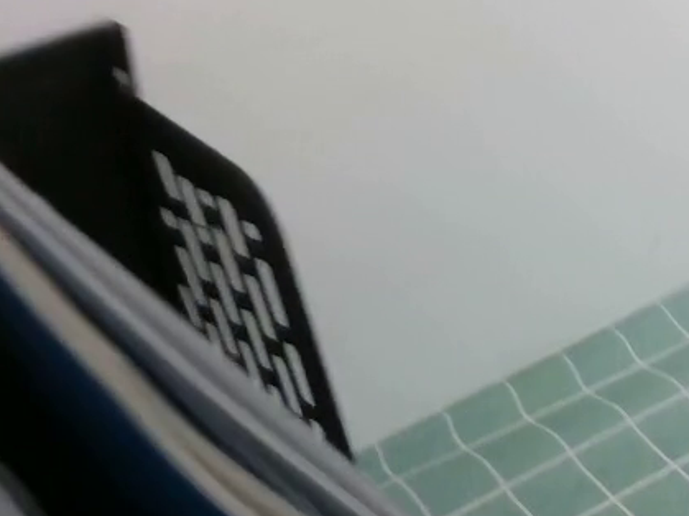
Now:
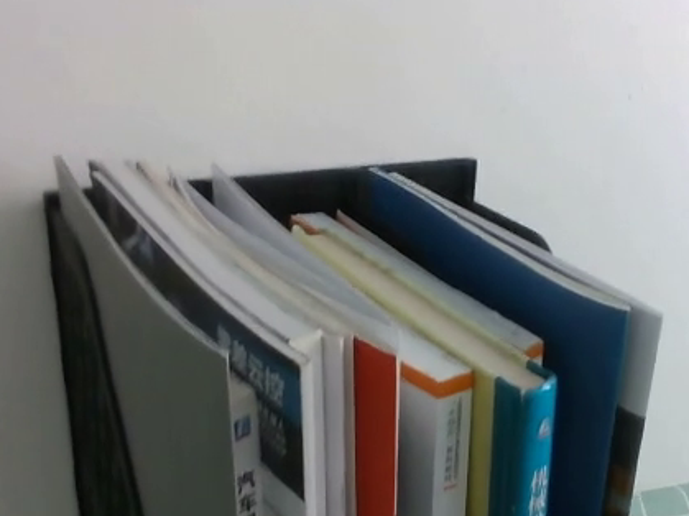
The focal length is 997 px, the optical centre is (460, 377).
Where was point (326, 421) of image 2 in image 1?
out of view
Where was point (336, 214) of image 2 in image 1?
out of view
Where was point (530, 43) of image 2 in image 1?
out of view
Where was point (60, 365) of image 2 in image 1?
out of view
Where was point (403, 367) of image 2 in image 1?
out of view
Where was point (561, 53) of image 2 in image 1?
out of view
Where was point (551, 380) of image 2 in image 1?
out of view
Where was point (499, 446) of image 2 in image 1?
out of view
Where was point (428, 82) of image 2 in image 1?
out of view
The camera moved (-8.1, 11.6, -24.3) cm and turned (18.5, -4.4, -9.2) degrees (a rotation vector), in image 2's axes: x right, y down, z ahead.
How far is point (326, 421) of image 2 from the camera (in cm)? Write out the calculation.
Same point in image 1: out of view, so can't triangulate
Estimated depth ≈ 33.9 cm
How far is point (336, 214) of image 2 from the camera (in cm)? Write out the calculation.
Same point in image 1: out of view, so can't triangulate
Estimated depth ≈ 57.2 cm
